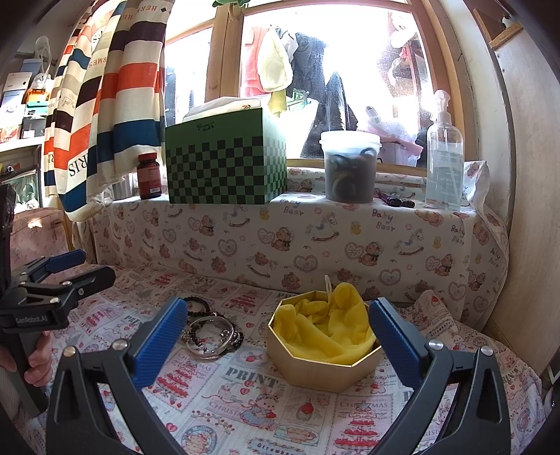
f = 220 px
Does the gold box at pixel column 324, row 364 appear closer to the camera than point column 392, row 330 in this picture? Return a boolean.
False
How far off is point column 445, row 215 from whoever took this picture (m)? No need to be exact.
Somewhere near 0.24 meters.
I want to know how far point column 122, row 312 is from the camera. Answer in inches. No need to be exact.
Approximately 10 inches.
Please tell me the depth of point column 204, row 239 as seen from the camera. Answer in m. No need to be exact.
Roughly 0.36 meters.
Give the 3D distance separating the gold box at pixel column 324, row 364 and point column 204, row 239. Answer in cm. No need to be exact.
Roughly 28 centimeters in a straight line.
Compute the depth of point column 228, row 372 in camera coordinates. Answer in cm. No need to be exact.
Depth: 18 centimeters.
